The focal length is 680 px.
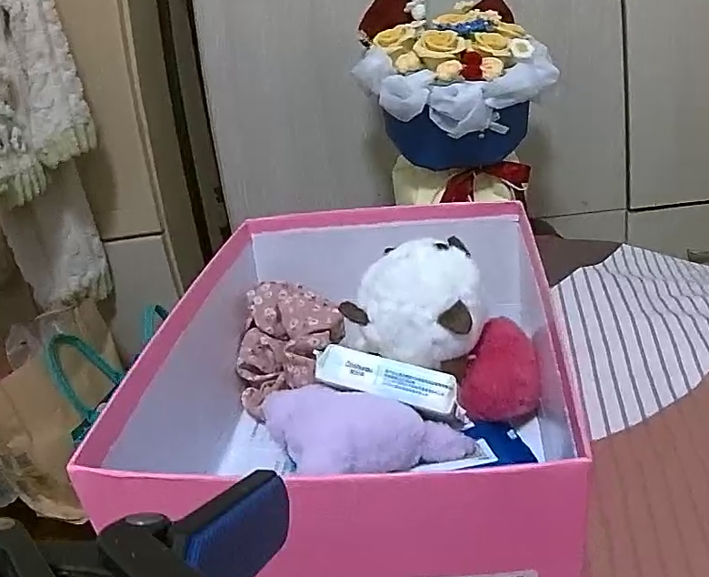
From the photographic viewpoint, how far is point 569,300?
533mm

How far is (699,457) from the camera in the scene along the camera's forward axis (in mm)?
348

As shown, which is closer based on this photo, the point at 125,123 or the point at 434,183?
the point at 434,183

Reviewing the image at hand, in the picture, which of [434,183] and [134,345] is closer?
[434,183]

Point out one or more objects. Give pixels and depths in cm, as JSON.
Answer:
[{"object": "white plush", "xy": [423, 304], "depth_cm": 36.6}, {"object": "red heart cushion", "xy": [504, 368], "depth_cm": 38.1}, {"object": "pink box", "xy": [345, 559], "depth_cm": 24.2}, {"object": "purple plush", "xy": [354, 436], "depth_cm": 32.4}, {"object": "small white carton", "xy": [391, 381], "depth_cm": 36.7}]

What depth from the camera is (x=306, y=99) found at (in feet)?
3.55

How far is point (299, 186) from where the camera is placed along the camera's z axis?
45.02 inches

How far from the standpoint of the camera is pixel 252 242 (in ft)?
1.65

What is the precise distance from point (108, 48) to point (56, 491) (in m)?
0.79

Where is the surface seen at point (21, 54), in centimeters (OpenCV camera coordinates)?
(-58.3, -39.1, 100.9)

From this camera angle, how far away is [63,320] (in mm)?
1157

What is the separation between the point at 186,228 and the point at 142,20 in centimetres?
42.6

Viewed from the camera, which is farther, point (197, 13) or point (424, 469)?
point (197, 13)

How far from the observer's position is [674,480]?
13.26 inches

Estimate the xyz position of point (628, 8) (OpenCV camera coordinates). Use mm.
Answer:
(433, -473, 992)

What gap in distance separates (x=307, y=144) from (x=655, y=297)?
71.7cm

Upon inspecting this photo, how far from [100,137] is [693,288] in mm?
1080

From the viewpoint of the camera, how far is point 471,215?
1.538ft
